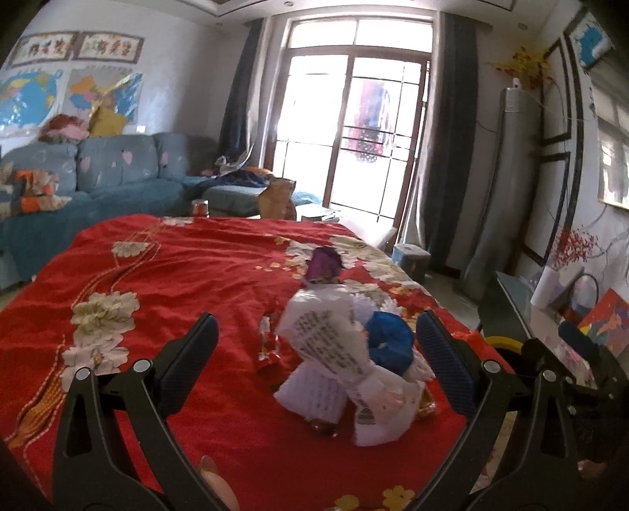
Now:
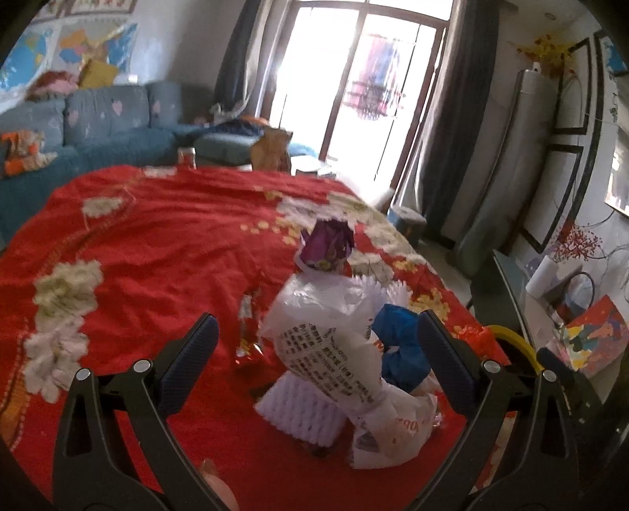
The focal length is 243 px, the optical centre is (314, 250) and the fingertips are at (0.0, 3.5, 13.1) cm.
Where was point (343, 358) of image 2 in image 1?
[336, 335]
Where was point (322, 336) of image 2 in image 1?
[320, 319]
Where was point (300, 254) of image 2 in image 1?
[305, 275]
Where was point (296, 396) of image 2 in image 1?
[306, 380]
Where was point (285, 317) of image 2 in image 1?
[294, 310]
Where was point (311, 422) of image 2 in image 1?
[319, 401]
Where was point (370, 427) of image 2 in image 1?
[364, 397]
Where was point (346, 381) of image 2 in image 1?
[339, 352]
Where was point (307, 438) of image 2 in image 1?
[317, 415]
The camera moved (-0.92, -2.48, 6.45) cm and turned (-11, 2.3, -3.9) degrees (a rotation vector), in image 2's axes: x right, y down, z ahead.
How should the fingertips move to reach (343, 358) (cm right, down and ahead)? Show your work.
In image 1: (336, 335)
Lens distortion: small
Corrected for the turn = (336, 335) rotated by (11, -2.3, 3.9) degrees = (321, 286)
Shift in y = 286 - 358 = -72 px
Pixels from centre = 286 - 250 = 36 px
Depth = (focal length * move down - pixels from centre * move ahead) / shift = (243 * (-2.48) - 36 * 6.45) / (-72) = (-602.64 - 232.2) / (-72) = -834.84 / (-72) = 11.6 cm
Right of the camera: about 1.5 cm
Down from the camera: about 5.6 cm
Offset = (right, down, depth) - fingertips = (1.5, 5.6, 11.6) - (0.0, 3.5, 13.1) = (1.5, 2.1, -1.5) cm
If I closed now, would that point be between the fingertips? maybe
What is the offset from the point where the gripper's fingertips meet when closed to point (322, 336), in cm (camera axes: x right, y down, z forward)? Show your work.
In image 1: (320, 319)
Lens distortion: small
Corrected for the turn = (320, 319) rotated by (11, -2.3, 3.9) degrees = (307, 271)
Shift in y = 271 - 336 = -65 px
Pixels from centre = 271 - 250 = 21 px
Depth = (focal length * move down - pixels from centre * move ahead) / shift = (243 * (-2.48) - 21 * 6.45) / (-65) = (-602.64 - 135.45) / (-65) = -738.09 / (-65) = 11.4 cm
Right of the camera: about 0.4 cm
Down from the camera: about 4.3 cm
Offset = (right, down, depth) - fingertips = (0.4, 4.3, 11.4) - (0.0, 3.5, 13.1) = (0.4, 0.8, -1.7) cm
If I closed now, would that point be between the fingertips? yes
